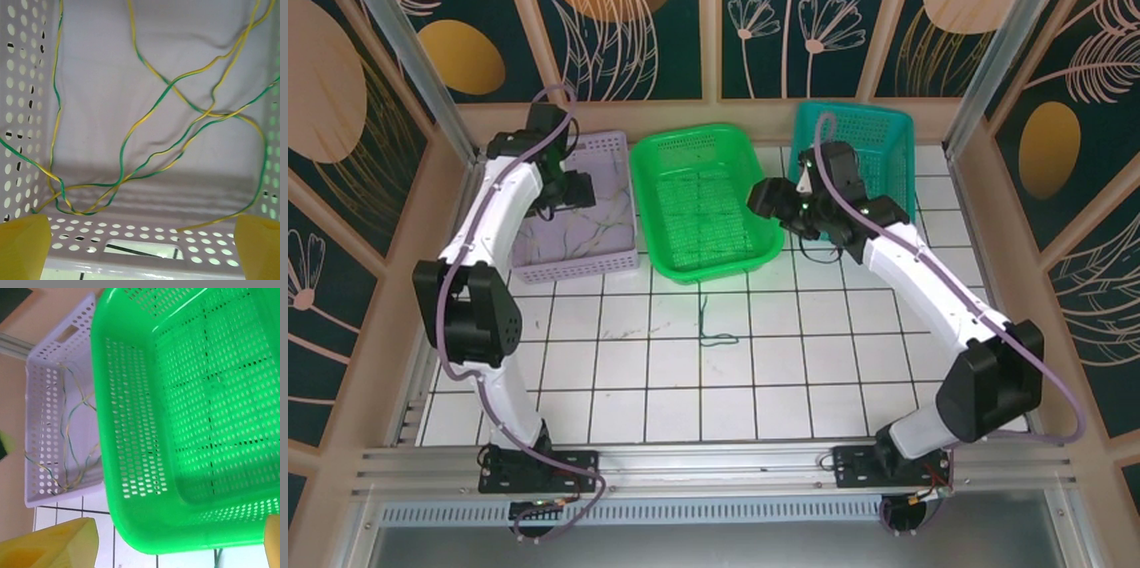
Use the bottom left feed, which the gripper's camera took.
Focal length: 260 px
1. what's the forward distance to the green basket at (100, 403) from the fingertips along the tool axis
27.0 centimetres
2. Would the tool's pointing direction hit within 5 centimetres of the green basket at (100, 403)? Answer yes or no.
no
